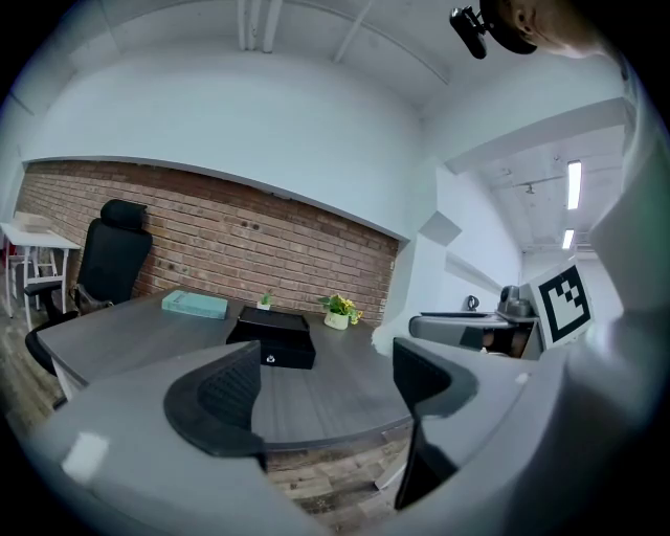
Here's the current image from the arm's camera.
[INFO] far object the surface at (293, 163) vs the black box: surface at (293, 163)
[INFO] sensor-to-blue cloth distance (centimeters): Not visible.
